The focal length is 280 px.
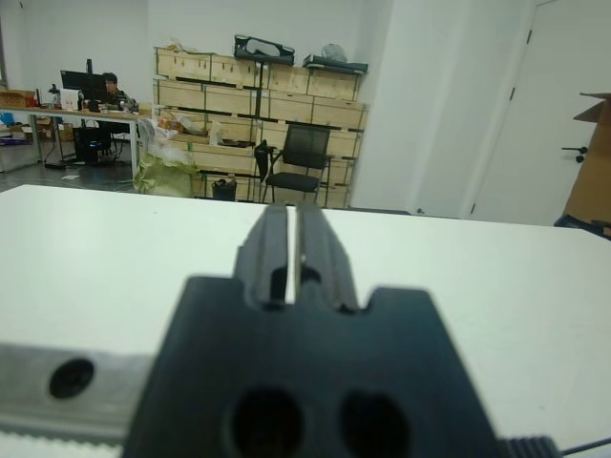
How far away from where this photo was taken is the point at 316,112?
8.828 ft

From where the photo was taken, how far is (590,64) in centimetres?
183.1

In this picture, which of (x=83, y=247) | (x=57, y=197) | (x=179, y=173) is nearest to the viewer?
(x=83, y=247)

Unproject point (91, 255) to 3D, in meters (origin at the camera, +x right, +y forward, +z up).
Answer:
(-0.259, 0.369, -0.033)

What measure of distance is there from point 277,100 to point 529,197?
90.24 inches

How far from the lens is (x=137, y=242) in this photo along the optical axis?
16.04 inches

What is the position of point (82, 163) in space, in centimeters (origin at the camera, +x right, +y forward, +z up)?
(-251.3, 342.2, 81.4)

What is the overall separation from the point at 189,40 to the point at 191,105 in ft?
2.358

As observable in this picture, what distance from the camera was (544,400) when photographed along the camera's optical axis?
0.230 metres

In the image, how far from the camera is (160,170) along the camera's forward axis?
7.062 ft

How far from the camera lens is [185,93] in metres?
2.640

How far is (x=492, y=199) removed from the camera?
2640 mm

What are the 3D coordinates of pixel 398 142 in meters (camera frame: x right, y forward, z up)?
(1.057, 2.709, 0.844)

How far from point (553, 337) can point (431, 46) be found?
2862mm

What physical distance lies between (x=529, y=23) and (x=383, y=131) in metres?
1.515

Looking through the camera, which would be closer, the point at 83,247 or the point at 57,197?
the point at 83,247

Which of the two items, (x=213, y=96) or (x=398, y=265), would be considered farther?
(x=213, y=96)

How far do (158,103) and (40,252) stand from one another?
107.99 inches

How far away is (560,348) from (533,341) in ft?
0.091

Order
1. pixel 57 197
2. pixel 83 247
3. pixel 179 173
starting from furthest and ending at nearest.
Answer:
pixel 179 173
pixel 57 197
pixel 83 247

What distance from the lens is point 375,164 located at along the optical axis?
9.122 feet

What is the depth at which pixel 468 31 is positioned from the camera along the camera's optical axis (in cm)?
237.4

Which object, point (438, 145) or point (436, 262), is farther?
point (438, 145)
